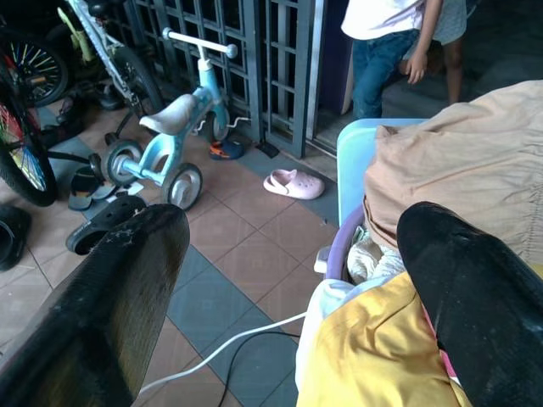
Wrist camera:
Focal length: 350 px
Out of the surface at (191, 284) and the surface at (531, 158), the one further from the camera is the surface at (191, 284).
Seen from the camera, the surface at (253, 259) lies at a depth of 40.9 inches.
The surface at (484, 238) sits 2.8 inches from the camera.
